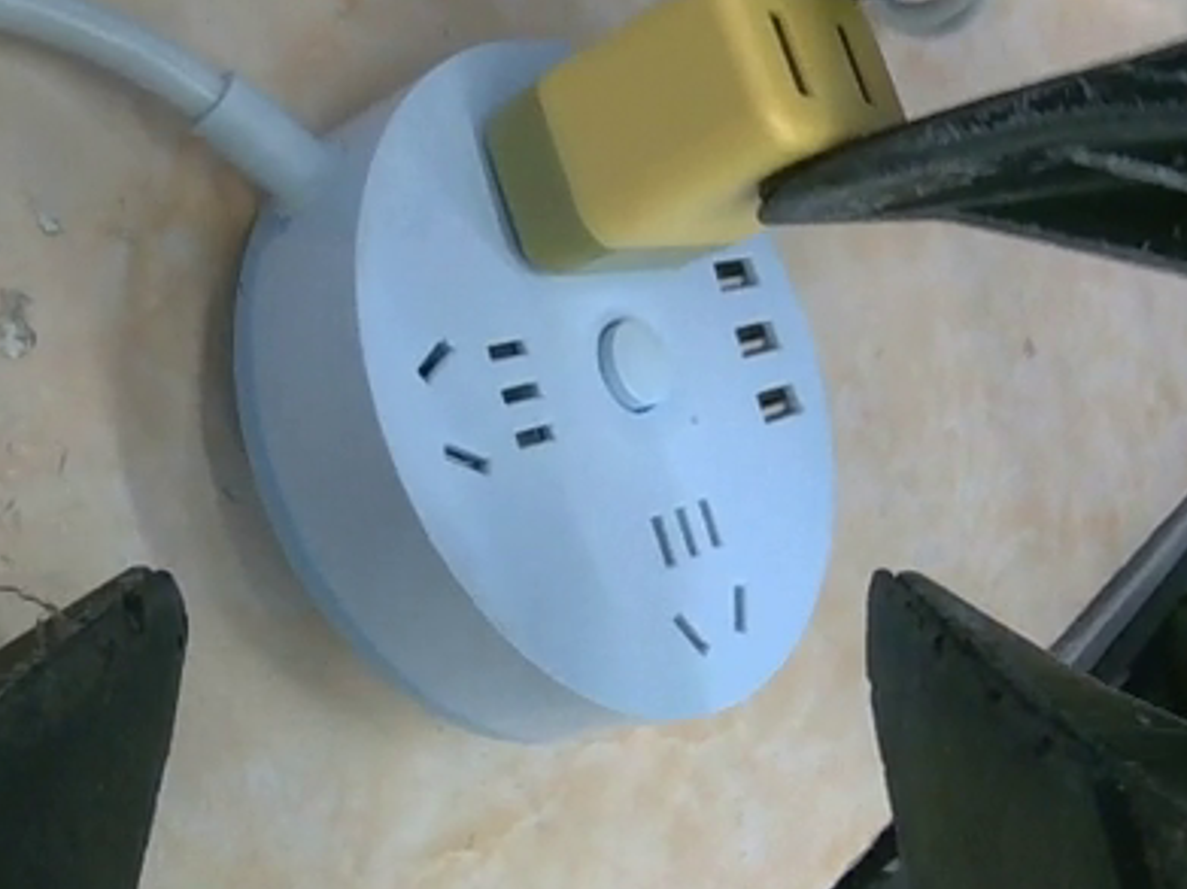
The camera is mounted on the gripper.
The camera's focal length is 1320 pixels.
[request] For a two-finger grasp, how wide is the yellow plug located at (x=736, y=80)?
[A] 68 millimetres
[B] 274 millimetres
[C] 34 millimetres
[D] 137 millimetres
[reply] C
